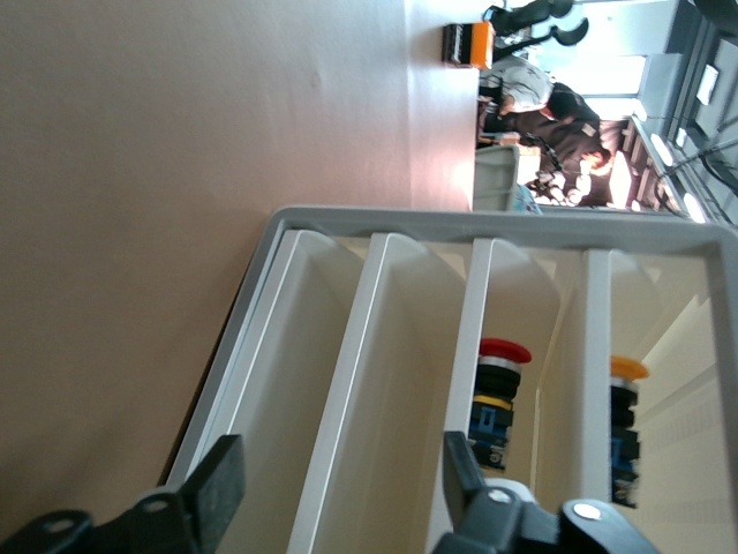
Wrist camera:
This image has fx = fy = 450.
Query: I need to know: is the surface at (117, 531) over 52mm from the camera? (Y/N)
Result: Y
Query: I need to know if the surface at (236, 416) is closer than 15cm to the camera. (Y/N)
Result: N
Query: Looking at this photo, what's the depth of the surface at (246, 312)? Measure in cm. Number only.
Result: 29
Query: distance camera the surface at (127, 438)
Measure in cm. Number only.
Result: 22
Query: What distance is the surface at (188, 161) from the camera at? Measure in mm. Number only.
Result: 244
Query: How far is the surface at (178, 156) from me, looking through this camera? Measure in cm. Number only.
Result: 24
